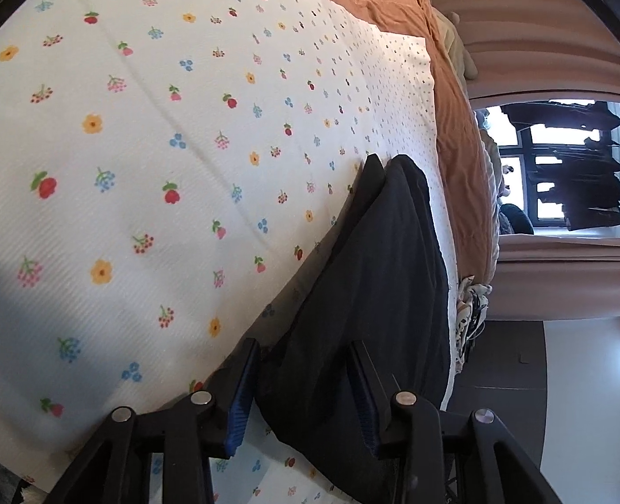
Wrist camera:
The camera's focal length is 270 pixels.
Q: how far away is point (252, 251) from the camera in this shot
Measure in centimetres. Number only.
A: 11.3
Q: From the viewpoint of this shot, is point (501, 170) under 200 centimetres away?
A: Yes.
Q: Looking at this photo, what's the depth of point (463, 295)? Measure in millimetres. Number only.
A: 940
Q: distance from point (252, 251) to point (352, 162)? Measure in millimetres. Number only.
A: 130
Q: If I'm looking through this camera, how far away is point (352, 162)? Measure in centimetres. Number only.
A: 20.6
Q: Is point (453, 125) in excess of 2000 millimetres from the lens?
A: No.
